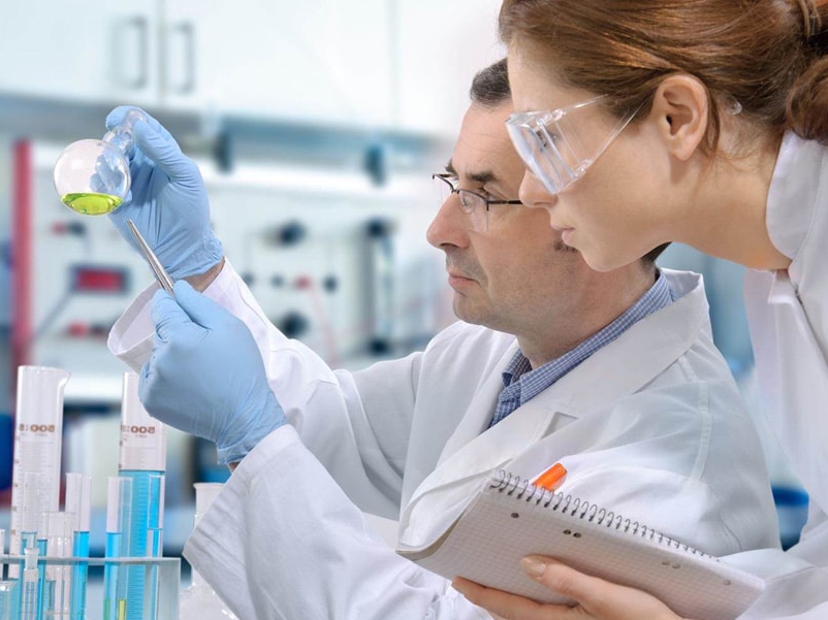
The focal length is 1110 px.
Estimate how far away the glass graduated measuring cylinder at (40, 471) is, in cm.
133.0
